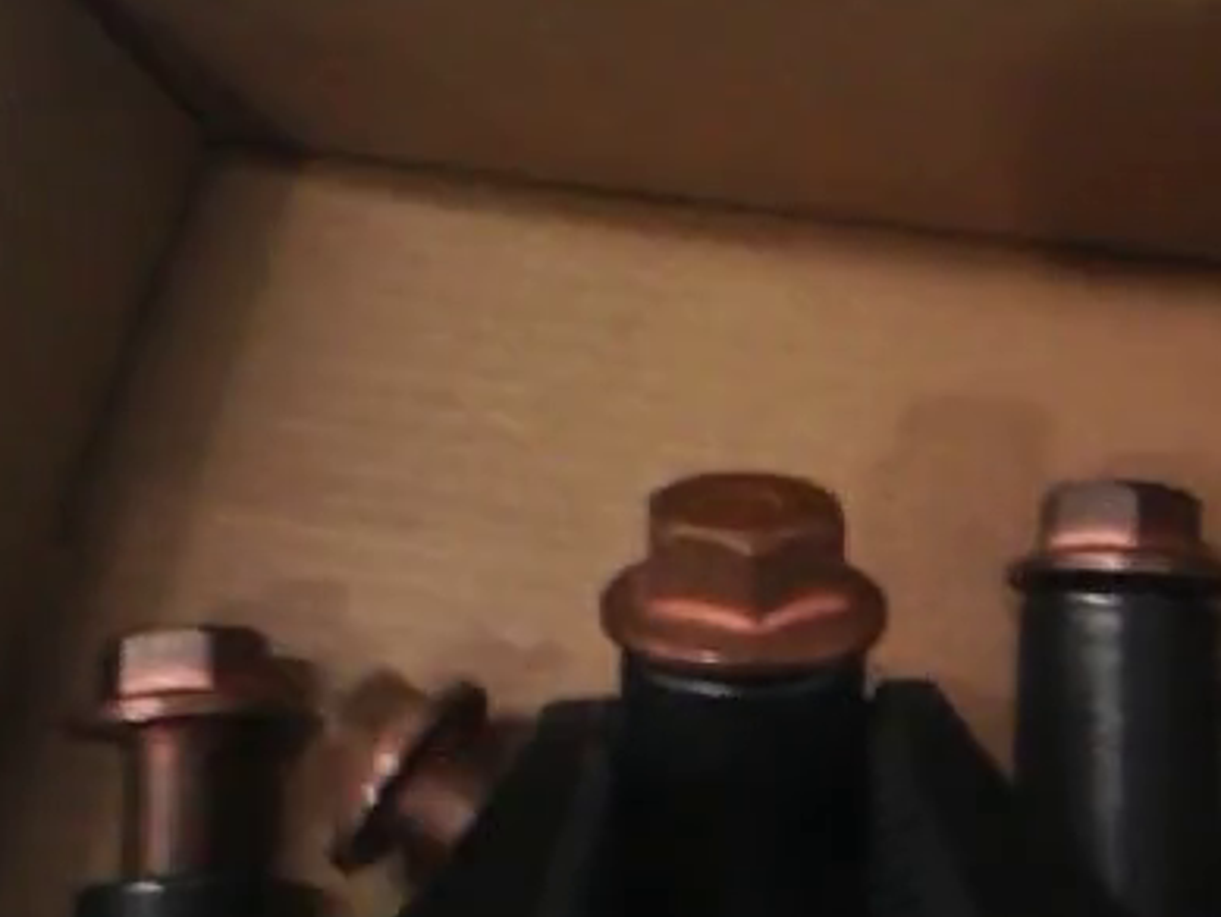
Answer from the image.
Edge to edge, how wide is the copper bolt? Give it in cm.
1.7 cm.
Give me the depth of the copper bolt.
(1) 5.0 cm (2) 18.6 cm (3) 36.1 cm (4) 9.6 cm
(4) 9.6 cm
Estimate the camera's range to the black sleeve.
(1) 4.0 cm (2) 2.5 cm (3) 6.3 cm (4) 10.0 cm
(4) 10.0 cm
